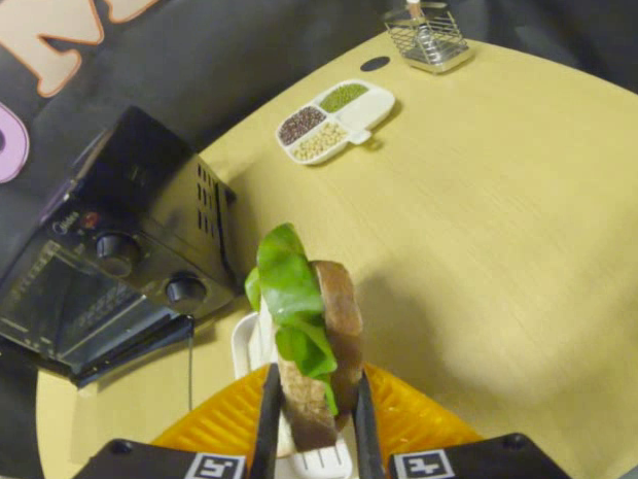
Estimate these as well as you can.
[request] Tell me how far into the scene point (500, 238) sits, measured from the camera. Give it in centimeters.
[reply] ~22.2 centimeters
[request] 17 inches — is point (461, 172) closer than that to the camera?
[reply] yep
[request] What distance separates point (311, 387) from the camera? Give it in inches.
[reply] ~4.4 inches
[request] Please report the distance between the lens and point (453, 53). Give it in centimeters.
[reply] ~34.8 centimeters
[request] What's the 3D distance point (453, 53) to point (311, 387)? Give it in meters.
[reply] ~0.448 meters
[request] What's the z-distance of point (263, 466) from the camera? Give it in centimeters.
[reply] ~7.0 centimeters
